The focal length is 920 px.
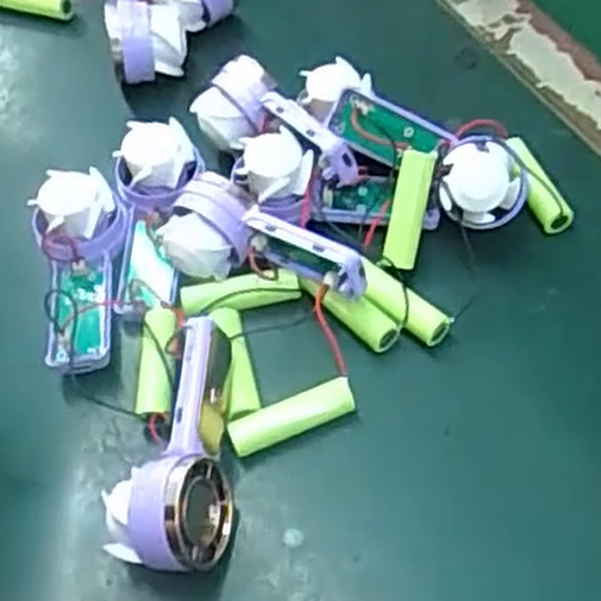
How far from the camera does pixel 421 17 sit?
1.683 ft

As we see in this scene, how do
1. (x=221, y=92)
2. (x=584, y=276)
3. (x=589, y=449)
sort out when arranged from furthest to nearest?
(x=221, y=92) → (x=584, y=276) → (x=589, y=449)

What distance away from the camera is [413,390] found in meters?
0.369

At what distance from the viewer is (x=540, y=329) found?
382 mm

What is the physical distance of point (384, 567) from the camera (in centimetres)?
32.9

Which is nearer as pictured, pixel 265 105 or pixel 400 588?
pixel 400 588

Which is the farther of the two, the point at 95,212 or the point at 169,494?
the point at 95,212

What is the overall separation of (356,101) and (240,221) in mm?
79

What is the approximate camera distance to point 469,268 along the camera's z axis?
40.3 cm

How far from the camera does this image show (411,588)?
32.3cm

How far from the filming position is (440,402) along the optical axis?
1.200 feet

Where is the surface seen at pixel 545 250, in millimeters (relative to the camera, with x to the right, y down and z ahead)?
(110, -22, 406)

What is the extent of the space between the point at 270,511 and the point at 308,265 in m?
0.109

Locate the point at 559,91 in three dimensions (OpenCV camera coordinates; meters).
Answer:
(0.131, -0.106, 0.460)

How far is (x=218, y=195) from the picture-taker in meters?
0.395

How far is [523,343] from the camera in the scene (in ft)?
1.244

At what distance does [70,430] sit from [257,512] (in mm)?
85

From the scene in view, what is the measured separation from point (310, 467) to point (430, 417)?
0.052 meters

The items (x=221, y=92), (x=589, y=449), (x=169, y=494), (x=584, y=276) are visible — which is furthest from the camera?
(x=221, y=92)

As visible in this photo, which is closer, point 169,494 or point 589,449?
point 169,494

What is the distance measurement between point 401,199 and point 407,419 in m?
0.099

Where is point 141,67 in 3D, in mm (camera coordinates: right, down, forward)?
(-81, -119, 489)

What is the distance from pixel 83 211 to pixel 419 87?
197mm
